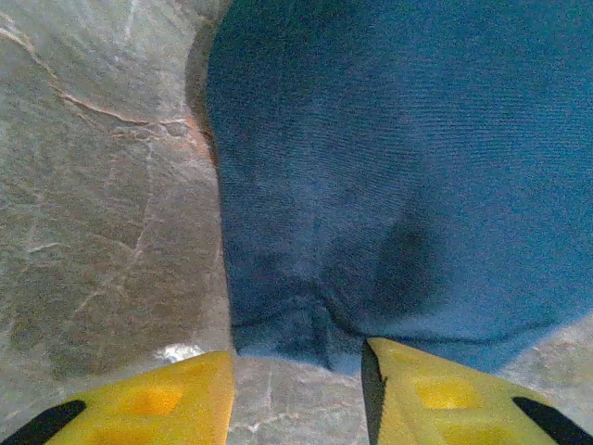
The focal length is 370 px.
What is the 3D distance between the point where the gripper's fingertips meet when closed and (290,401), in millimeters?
44

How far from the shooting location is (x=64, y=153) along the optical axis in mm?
76

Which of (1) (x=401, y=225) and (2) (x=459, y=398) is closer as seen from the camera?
(2) (x=459, y=398)

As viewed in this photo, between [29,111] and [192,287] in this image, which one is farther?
[192,287]

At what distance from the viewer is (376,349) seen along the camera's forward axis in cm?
8.3

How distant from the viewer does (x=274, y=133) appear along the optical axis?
3.62 inches

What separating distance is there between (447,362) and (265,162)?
0.206 feet

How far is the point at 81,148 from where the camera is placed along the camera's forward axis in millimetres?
77

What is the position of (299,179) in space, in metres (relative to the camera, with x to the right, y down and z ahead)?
(0.002, -0.012, 0.098)

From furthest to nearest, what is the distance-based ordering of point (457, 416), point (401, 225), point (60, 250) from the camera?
point (401, 225) > point (60, 250) > point (457, 416)

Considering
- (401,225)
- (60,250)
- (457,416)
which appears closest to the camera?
(457,416)

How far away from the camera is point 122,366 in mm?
95

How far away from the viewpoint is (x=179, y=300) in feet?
0.32

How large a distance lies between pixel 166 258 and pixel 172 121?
0.03 m

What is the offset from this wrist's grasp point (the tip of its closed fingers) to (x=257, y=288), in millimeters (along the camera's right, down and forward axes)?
(-11, -16, 12)

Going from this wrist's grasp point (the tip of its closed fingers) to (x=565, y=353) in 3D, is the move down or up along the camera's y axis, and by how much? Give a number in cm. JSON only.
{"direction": "down", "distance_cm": 4.8}

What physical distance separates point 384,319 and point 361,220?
36mm

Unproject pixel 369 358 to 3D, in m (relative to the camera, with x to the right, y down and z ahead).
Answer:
(0.018, 0.031, 0.084)

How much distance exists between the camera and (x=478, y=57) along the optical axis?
10.2 cm

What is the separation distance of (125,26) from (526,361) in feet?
0.80

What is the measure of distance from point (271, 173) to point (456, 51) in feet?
0.20

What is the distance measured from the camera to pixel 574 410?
0.862 feet

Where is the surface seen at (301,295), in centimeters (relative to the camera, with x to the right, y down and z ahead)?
(0.3, 2.2, 11.2)

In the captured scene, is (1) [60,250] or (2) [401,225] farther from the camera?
(2) [401,225]

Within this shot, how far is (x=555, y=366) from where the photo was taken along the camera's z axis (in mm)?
227

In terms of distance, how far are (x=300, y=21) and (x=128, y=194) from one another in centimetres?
5.8

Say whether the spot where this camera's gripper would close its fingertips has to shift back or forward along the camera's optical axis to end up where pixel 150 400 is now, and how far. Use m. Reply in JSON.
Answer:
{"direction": "back", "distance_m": 0.022}
